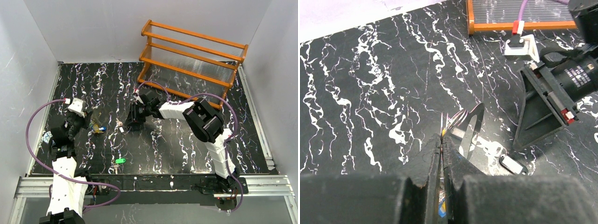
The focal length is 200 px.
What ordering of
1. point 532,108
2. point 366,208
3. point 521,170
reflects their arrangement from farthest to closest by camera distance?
point 521,170 > point 532,108 > point 366,208

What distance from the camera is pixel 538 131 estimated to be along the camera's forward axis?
0.287 m

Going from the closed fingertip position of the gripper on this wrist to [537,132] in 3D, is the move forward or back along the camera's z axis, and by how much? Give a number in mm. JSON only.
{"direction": "forward", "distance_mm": 139}

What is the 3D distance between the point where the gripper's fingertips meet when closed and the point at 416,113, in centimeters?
23.5

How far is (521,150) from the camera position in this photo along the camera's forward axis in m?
0.332

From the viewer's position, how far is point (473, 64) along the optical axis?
43.7cm

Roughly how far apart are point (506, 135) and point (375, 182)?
33.6cm

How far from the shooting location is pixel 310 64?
455 mm

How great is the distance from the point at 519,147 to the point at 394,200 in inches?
11.63

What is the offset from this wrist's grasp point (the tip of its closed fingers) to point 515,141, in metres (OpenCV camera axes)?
(0.105, 0.025, 0.155)

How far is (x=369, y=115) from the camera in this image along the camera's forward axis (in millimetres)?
377

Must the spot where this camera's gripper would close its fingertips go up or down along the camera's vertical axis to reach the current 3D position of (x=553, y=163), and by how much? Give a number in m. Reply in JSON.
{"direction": "down", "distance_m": 0.062}

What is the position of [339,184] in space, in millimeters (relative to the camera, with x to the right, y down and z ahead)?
(-18, 12, 32)

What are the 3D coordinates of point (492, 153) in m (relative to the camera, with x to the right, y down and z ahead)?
(0.072, 0.068, 0.331)

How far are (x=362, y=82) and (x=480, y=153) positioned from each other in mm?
284

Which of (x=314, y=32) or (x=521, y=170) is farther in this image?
(x=314, y=32)

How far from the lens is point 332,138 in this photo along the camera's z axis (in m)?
0.355

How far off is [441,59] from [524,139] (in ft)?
0.822

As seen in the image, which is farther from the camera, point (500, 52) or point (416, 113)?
point (500, 52)

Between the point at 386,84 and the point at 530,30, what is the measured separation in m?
0.359

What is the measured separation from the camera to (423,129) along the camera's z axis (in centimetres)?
35.9

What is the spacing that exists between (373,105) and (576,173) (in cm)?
36.9

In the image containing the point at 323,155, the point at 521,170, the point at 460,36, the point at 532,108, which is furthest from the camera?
the point at 460,36

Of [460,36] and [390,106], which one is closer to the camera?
[390,106]

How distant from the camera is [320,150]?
343 mm

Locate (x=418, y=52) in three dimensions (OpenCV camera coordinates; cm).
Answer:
(-7.0, -13.8, 46.3)

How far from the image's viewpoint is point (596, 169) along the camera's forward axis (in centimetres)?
31.2
